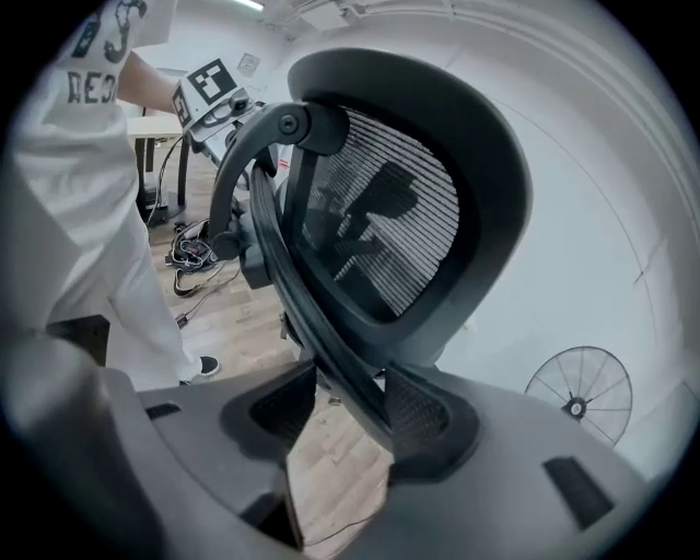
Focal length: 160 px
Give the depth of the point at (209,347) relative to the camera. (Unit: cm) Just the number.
71.1
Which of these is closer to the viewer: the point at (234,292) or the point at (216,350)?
point at (216,350)
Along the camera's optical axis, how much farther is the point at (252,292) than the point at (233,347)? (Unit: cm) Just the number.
29.0
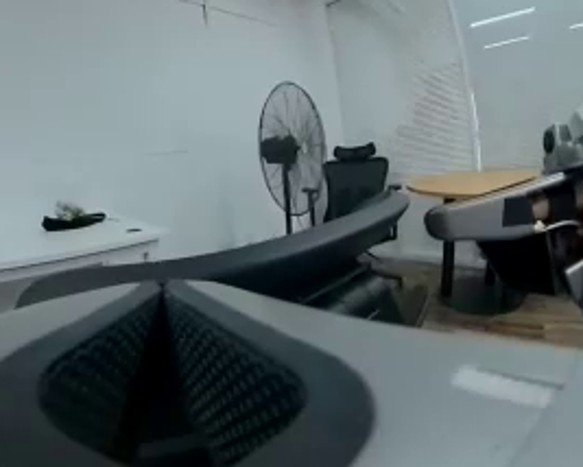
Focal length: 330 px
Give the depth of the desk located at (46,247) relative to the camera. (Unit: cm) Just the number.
103.3
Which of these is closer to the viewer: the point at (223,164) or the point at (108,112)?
point at (108,112)
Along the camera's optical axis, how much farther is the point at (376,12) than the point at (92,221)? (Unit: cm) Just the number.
135.9
